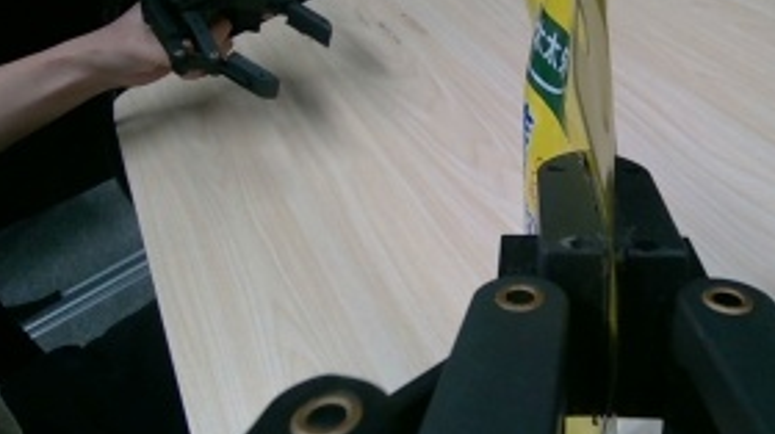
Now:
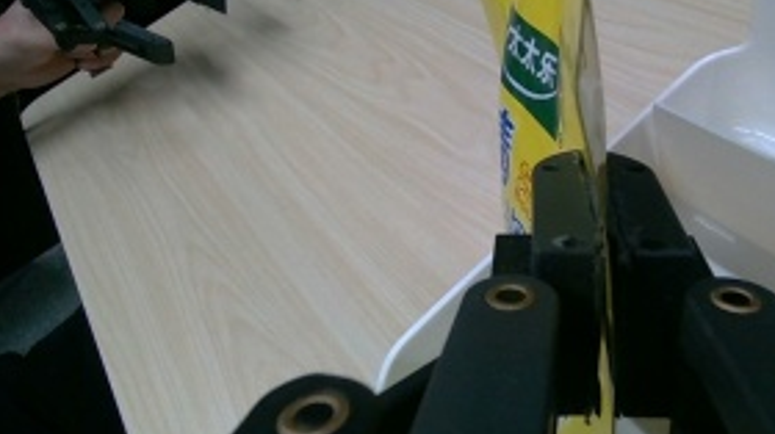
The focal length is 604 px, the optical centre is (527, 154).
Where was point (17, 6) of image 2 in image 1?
[136, 17]
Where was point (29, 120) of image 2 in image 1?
[120, 110]
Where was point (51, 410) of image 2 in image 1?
[110, 416]
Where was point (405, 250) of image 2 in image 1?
hidden
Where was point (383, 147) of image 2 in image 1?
[477, 243]
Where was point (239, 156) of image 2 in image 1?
[330, 212]
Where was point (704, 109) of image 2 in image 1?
out of view
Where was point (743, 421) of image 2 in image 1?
on the gripper
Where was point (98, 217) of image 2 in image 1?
[185, 244]
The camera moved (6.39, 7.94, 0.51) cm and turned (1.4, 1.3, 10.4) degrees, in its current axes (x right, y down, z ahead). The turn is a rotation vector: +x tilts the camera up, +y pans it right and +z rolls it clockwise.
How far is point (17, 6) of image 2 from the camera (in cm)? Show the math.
Same point in image 1: (136, 17)
Lens distortion: small
With the camera's turn undone = (136, 17) rotated by (-1.4, -1.3, -10.4) degrees = (101, 105)
Disparity in y = 105 - 6 = 99 px
Pixels from centre = 105 - 154 = -49 px
Depth = (focal length · move down - pixels from centre · move ahead) / disparity = (604 · 7.94 - (-49) · 0.51) / 99 = (4795.76 - (-24.99)) / 99 = 4820.75 / 99 = 48.7 cm
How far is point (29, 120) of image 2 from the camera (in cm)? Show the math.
Same point in image 1: (120, 110)
Lens distortion: small
With the camera's turn undone = (120, 110) rotated by (-1.4, -1.3, -10.4) degrees = (100, 201)
Disparity in y = 201 - 120 = 81 px
Pixels from centre = 201 - 154 = 47 px
Depth = (focal length · move down - pixels from centre · move ahead) / disparity = (604 · 7.94 - 47 · 0.51) / 81 = (4795.76 - 23.97) / 81 = 4771.79 / 81 = 58.9 cm
